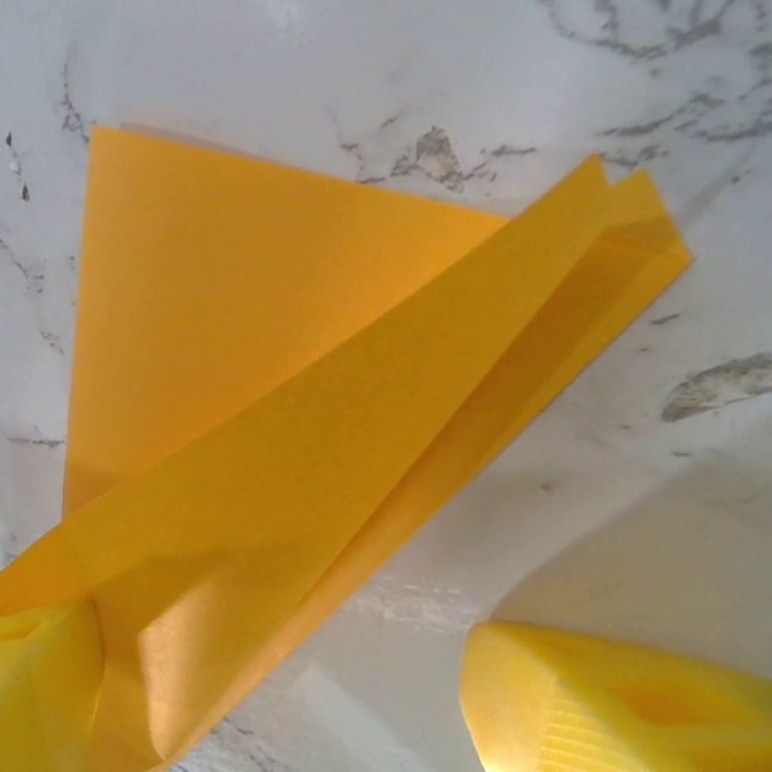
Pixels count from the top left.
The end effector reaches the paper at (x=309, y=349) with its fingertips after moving 0.1in right, 1.6in up and 0.6in forward.
